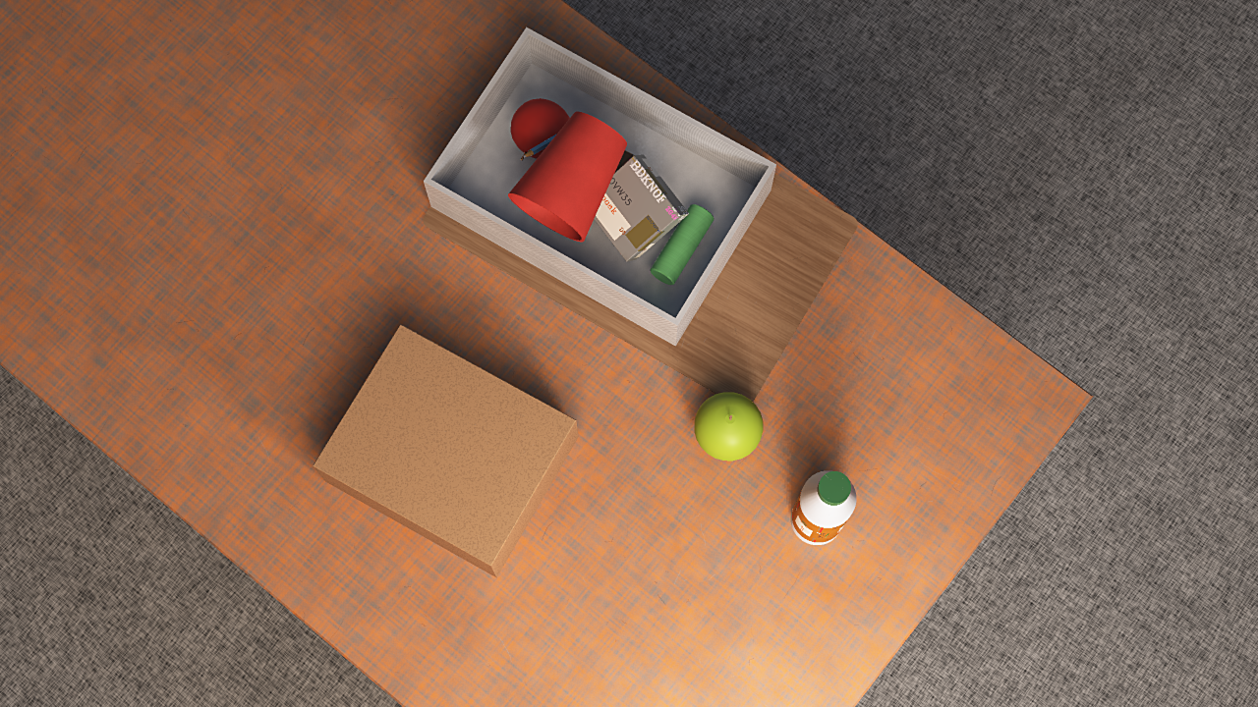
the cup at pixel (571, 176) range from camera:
5.8 ft
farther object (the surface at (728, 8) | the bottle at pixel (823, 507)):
The surface at (728, 8)
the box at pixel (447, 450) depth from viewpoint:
5.7 ft
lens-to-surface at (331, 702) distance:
7.7 ft
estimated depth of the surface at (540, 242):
5.9 ft
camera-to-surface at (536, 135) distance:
6.1 ft
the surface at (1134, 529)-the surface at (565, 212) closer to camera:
The surface at (565, 212)
